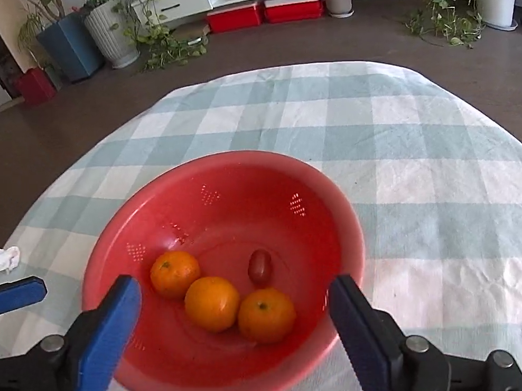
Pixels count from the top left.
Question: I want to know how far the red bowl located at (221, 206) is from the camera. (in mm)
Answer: 279 mm

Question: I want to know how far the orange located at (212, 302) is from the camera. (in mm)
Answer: 206 mm

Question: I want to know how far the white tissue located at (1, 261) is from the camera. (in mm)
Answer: 330 mm

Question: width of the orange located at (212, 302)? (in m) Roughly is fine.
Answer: 0.04 m

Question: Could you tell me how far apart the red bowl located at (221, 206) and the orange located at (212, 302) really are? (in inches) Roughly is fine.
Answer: 4 in

